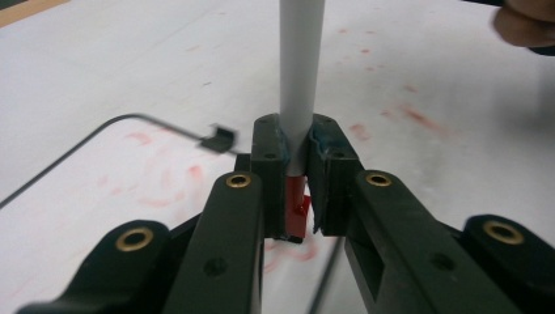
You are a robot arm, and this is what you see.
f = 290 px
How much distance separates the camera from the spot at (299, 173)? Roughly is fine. 0.10 meters or so.
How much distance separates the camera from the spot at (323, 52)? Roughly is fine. 0.25 meters or so.
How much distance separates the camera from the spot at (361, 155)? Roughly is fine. 0.17 meters or so.
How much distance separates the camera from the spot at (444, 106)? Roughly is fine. 0.20 meters or so.
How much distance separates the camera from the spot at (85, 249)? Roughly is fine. 0.13 meters or so.
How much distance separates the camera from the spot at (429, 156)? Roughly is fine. 0.17 meters or so.
